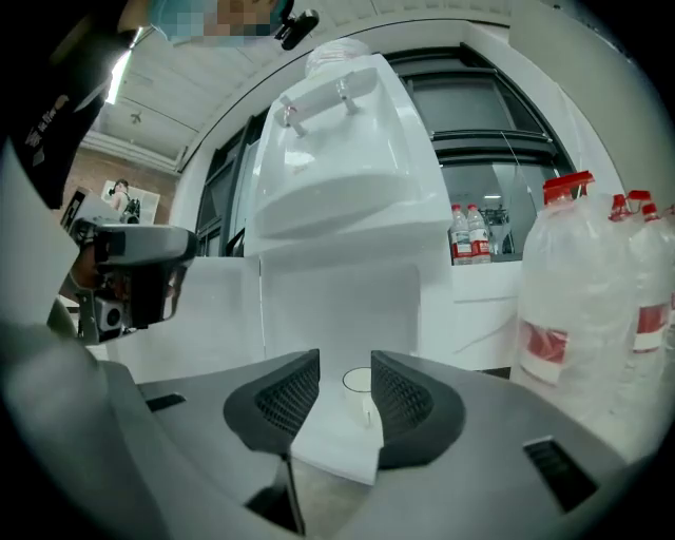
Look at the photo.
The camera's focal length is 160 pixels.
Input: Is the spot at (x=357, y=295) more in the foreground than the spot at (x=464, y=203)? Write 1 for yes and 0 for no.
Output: 1
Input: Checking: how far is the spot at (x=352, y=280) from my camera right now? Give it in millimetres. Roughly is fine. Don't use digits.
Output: Two hundred thirty millimetres
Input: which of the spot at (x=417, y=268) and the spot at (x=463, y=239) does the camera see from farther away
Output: The spot at (x=463, y=239)
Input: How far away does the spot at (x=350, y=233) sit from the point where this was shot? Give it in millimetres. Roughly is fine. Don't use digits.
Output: One hundred seventy-seven millimetres
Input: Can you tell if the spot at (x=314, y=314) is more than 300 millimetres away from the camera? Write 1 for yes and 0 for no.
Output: 0
